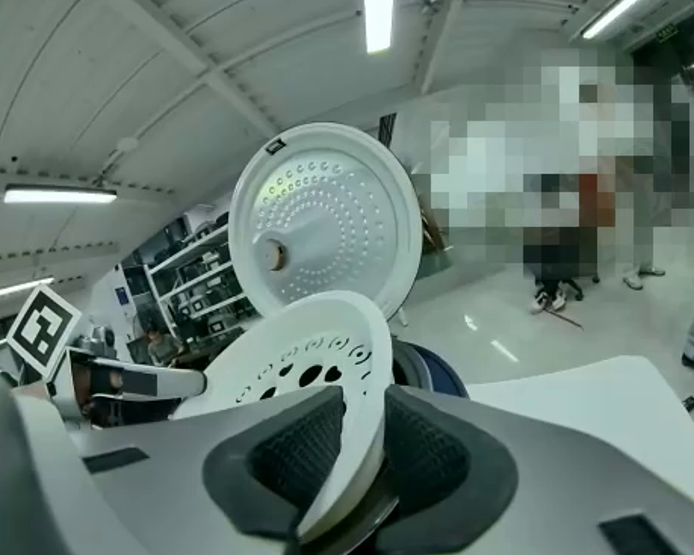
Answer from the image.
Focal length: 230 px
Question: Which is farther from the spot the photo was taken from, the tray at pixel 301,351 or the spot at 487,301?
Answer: the spot at 487,301

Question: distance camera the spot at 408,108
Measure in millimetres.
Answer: approx. 2652 millimetres

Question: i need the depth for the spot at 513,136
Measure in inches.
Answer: approx. 94.2 inches

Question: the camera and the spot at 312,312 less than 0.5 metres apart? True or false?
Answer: true

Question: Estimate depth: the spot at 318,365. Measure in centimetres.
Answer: approx. 18.2 centimetres

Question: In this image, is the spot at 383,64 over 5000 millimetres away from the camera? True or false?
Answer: false

